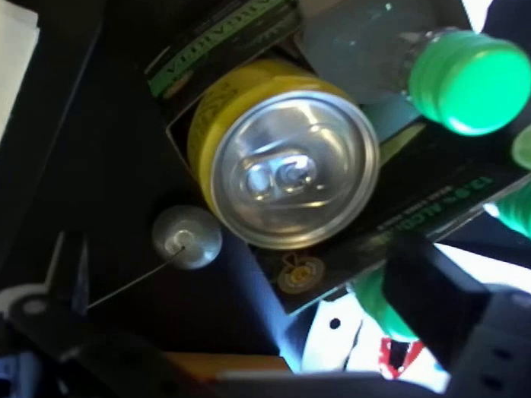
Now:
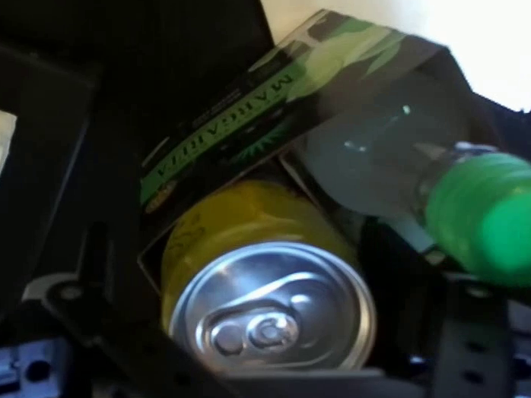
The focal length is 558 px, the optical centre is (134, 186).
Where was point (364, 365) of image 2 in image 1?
[365, 205]
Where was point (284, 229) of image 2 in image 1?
[304, 82]
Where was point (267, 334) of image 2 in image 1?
[290, 176]
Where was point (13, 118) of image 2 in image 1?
[34, 15]
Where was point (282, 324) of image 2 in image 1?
[303, 166]
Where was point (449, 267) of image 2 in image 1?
[429, 132]
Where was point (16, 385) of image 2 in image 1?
on the gripper
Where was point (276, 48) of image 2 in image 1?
out of view
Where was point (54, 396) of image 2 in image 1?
on the gripper
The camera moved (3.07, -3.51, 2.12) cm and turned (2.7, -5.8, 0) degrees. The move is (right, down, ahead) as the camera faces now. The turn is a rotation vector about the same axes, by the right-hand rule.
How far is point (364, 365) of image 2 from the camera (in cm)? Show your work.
Same point in image 1: (365, 205)
Lens distortion: small
Corrected for the turn = (365, 205) rotated by (-2.7, 5.8, 0) degrees = (435, 233)
Disparity in y = 233 - 365 = -132 px
Pixels from centre = 233 - 186 = 47 px
Depth = (focal length * move down - pixels from centre * move ahead) / disparity = (558 * (-3.51) - 47 * 2.12) / (-132) = (-1958.58 - 99.64) / (-132) = -2058.22 / (-132) = 15.6 cm
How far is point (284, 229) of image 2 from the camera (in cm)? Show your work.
Same point in image 1: (304, 82)
Lens distortion: small
Corrected for the turn = (304, 82) rotated by (-2.7, 5.8, 0) degrees = (366, 106)
Disparity in y = 106 - 229 = -123 px
Pixels from centre = 106 - 186 = -80 px
Depth = (focal length * move down - pixels from centre * move ahead) / disparity = (558 * (-3.51) - (-80) * 2.12) / (-123) = (-1958.58 - (-169.6)) / (-123) = -1788.98 / (-123) = 14.5 cm
